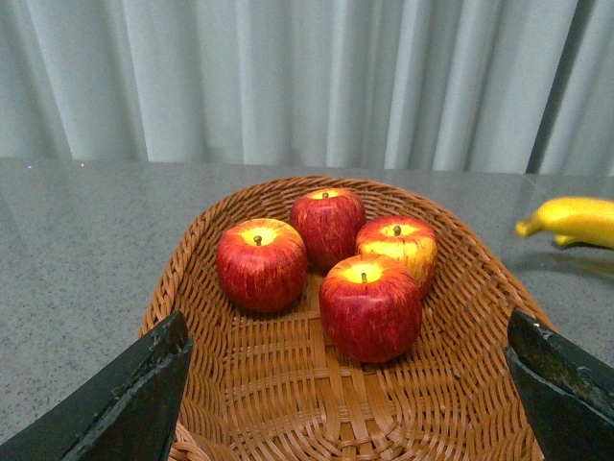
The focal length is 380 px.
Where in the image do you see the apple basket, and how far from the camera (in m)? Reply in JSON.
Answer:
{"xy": [193, 250], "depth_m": 0.296}

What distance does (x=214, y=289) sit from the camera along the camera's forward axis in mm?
300

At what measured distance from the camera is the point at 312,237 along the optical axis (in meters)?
0.33

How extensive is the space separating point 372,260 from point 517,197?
1.298ft

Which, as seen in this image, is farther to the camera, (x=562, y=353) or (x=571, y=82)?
(x=571, y=82)

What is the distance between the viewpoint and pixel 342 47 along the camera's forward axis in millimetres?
555

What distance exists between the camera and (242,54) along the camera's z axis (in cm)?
55.5

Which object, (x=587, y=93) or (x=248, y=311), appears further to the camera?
(x=587, y=93)

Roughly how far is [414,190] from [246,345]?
1.267ft

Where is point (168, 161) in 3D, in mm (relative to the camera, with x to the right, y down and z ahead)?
(-238, -128, 655)

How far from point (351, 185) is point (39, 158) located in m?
0.58

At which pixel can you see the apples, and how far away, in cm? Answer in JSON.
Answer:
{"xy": [369, 307], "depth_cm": 23.9}

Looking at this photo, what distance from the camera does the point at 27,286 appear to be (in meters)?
0.35

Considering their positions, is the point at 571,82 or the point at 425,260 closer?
the point at 425,260

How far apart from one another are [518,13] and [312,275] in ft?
1.63

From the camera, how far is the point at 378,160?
2.183 feet

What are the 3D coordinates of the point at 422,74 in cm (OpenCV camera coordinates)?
(17.8, -25.0, 58.8)

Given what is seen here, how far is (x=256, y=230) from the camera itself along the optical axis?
0.30 metres

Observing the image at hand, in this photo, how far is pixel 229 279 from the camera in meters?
0.28
